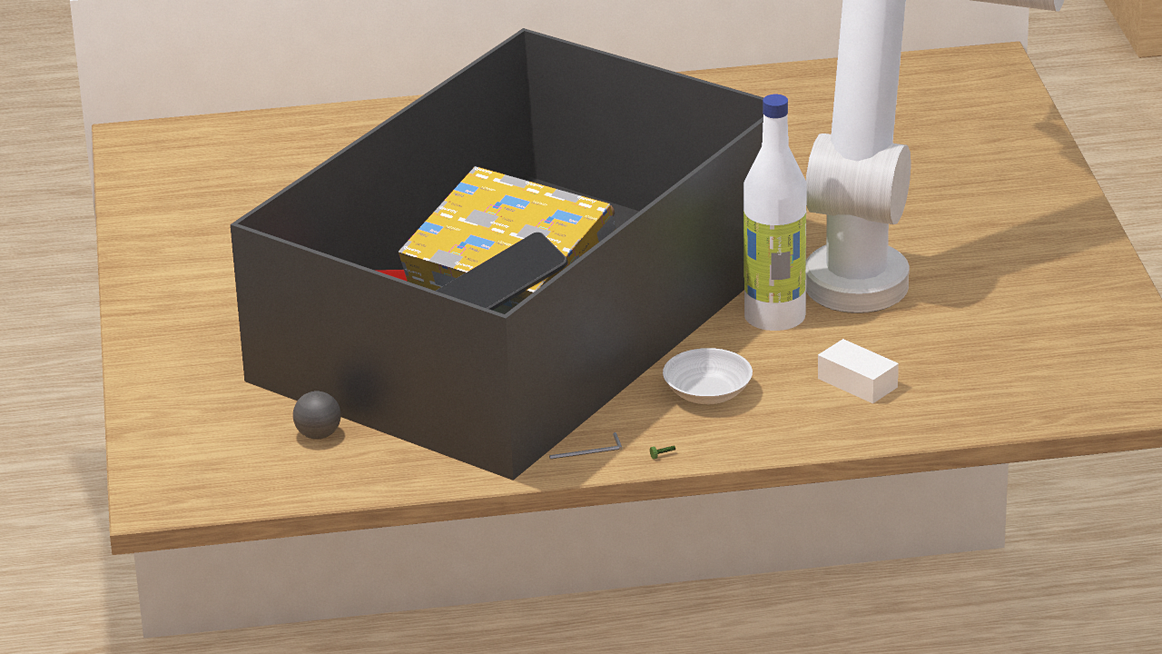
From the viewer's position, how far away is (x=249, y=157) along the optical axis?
4691mm

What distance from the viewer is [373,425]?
411.0 cm

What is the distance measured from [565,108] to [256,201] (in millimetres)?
430

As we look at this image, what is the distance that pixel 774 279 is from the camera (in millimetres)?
4238

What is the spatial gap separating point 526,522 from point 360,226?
3.372ft

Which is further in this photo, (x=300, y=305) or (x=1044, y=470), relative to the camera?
(x=1044, y=470)

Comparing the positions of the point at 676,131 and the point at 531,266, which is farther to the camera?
the point at 676,131

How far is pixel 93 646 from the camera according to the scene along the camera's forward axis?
17.163ft

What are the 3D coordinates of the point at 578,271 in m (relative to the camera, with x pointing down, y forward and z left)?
(-0.064, 4.004, 0.003)

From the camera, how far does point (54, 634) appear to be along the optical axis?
525.9 cm

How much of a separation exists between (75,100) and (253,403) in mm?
2688

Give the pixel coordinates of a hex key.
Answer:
(590, 450)

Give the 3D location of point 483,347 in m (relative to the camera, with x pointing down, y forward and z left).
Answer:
(0.023, 3.940, 0.111)

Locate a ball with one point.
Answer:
(317,415)

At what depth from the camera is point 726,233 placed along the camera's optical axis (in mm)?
4280

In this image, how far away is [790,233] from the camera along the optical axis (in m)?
4.21

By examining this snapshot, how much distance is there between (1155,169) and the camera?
6.39 metres

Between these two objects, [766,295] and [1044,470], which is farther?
[1044,470]

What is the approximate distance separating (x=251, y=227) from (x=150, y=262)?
377 millimetres
